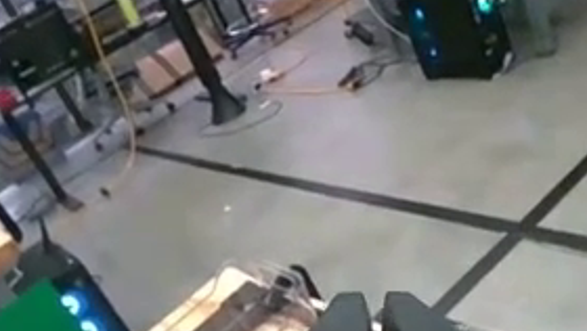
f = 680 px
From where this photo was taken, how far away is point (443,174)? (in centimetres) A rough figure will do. 281
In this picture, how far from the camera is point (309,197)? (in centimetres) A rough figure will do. 311
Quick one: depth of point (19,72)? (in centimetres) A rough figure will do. 373
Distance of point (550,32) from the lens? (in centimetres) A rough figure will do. 329
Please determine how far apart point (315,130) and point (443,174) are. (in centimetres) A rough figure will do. 113
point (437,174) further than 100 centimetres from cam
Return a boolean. True
